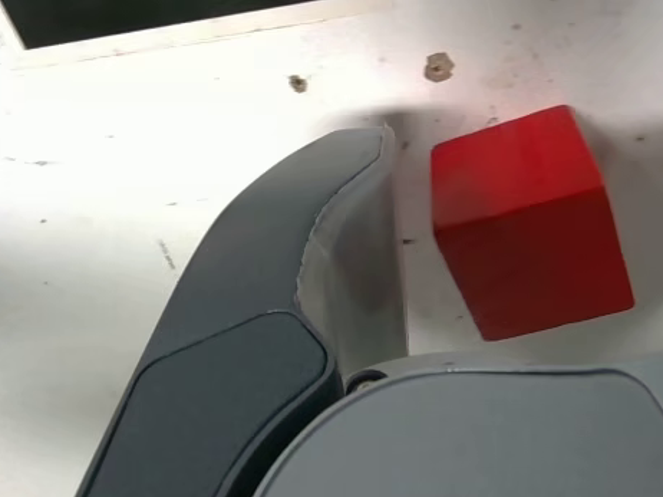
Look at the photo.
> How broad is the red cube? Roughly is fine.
37mm
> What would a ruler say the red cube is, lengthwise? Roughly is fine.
54mm
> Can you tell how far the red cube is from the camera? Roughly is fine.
122mm
